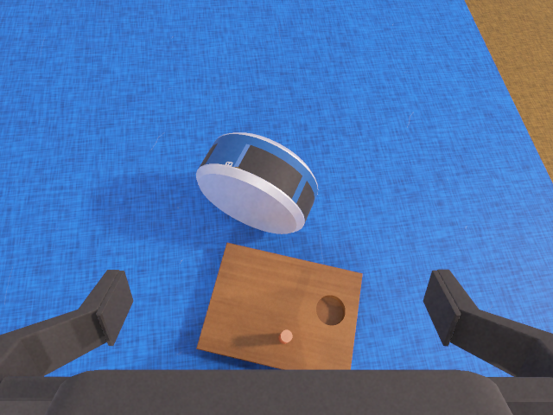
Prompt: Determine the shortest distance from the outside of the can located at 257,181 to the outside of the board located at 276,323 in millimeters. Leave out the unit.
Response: 15

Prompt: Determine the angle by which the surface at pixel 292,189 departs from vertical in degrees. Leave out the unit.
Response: 49

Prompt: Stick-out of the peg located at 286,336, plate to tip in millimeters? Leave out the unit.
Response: 23

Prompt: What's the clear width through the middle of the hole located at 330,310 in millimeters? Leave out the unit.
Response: 21

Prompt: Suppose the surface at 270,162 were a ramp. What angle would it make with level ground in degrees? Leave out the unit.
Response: 13

